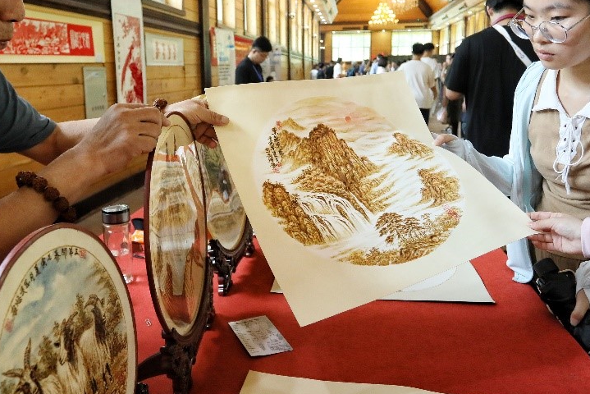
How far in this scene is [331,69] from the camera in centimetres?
1772

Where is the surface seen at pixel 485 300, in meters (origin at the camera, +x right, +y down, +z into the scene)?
(0.42, 0.23, 1.19)

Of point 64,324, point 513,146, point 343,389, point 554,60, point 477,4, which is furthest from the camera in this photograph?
point 477,4

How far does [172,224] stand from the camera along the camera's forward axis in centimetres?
83

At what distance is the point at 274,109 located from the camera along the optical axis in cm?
102

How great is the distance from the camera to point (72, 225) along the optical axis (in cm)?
55

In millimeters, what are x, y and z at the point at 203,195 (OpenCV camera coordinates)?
(-194, -4, 1023)

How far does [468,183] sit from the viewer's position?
1.13 m

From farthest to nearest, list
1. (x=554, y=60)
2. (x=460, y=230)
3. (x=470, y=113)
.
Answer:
(x=470, y=113) → (x=554, y=60) → (x=460, y=230)

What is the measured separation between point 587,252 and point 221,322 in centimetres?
73

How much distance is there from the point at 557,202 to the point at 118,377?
122 centimetres

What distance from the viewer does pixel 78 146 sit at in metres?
0.80

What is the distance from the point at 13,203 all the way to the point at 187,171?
33 centimetres

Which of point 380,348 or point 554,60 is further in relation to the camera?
point 554,60

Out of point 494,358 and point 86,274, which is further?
point 494,358

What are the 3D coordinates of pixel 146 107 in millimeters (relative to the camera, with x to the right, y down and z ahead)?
(-262, -156, 837)

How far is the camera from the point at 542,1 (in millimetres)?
1219

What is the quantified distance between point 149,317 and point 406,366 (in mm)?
519

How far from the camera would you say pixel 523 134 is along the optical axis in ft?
4.84

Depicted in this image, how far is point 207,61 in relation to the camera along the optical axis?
6.17 metres

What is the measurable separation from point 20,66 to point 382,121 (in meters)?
2.35

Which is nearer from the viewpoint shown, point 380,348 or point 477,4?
point 380,348

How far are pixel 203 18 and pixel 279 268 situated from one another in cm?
564
